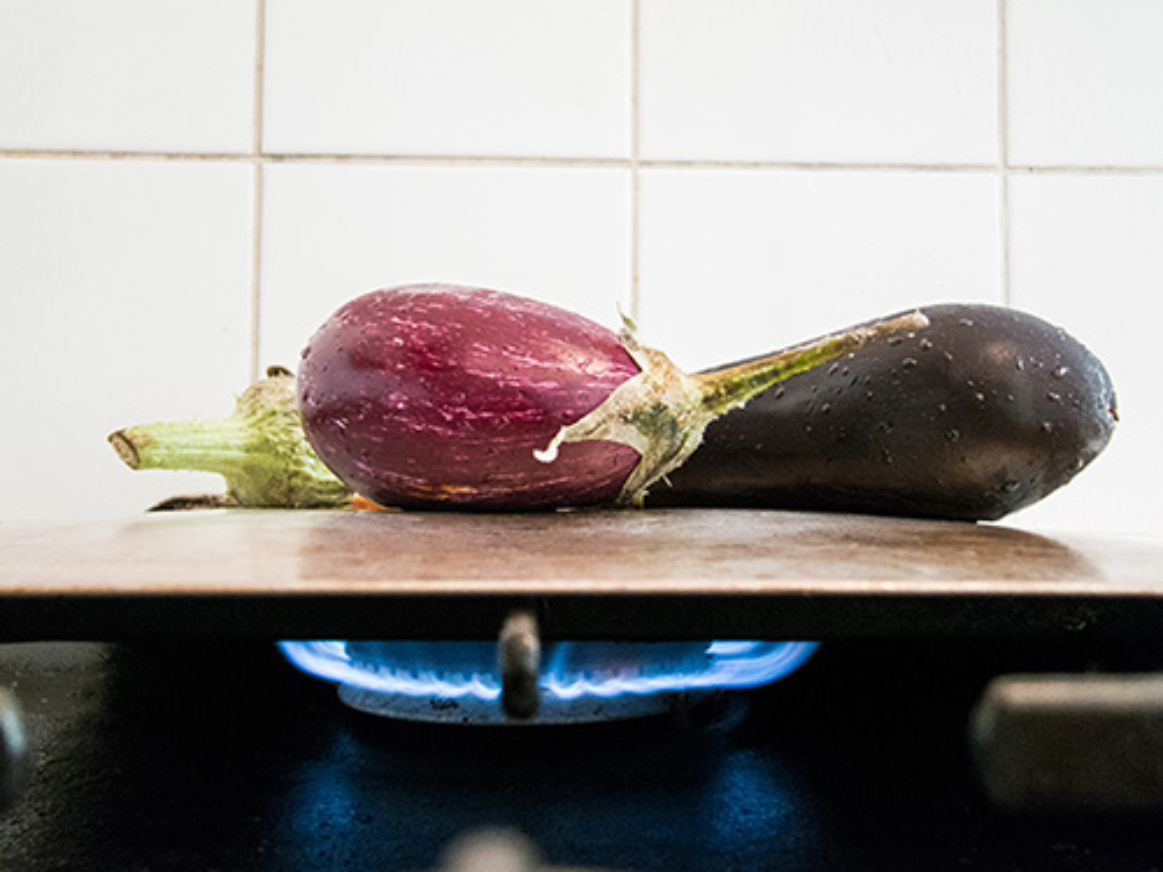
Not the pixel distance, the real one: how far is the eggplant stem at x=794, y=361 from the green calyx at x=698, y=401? 4.1 cm
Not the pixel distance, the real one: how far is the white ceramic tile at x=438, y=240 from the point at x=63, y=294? 16.6 cm
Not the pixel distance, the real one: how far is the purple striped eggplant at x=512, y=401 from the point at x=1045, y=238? 31.6 cm
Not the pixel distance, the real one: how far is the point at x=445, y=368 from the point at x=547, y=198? 20.9 cm
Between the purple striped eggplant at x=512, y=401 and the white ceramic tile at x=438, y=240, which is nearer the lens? the purple striped eggplant
